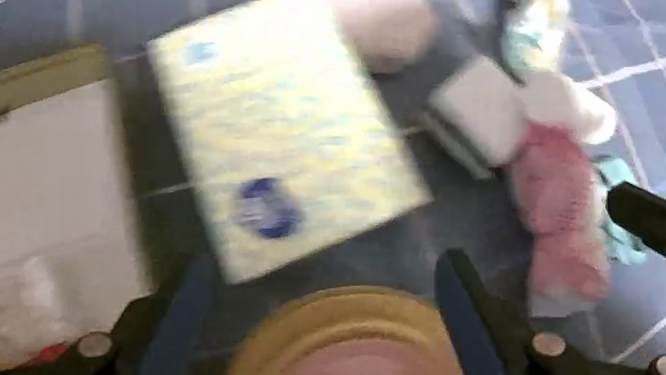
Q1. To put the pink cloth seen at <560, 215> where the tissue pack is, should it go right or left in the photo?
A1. Left.

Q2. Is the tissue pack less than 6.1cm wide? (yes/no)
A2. No.

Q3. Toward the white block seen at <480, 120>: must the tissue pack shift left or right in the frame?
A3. Right.

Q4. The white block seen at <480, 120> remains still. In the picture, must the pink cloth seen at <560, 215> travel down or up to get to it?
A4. Up.

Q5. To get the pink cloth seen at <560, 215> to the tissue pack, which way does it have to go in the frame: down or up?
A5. Up.

